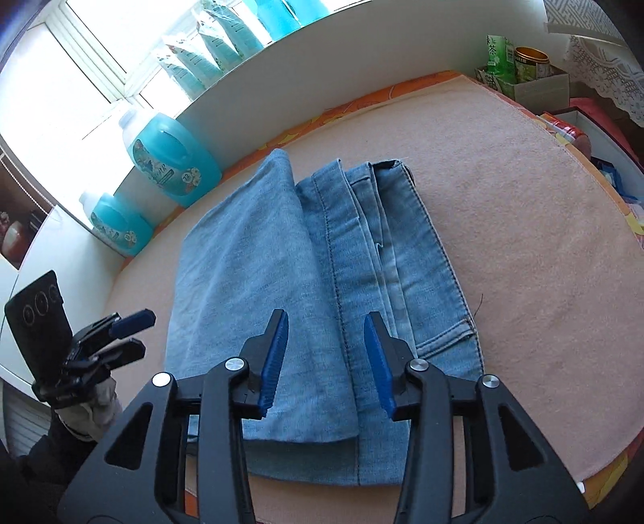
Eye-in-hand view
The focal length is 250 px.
The image puts pixel (294, 267) at a depth of 16 centimeters.
Depth comparison of pixel (192, 152) and pixel (461, 204): the farther is pixel (192, 152).
From the viewpoint of this photo, pixel (228, 249) is 21 centimeters away.
In the depth comparison of pixel (308, 88) and pixel (273, 169), the closer one is pixel (273, 169).
From the viewpoint of this photo, pixel (276, 221) is 19 centimeters away.
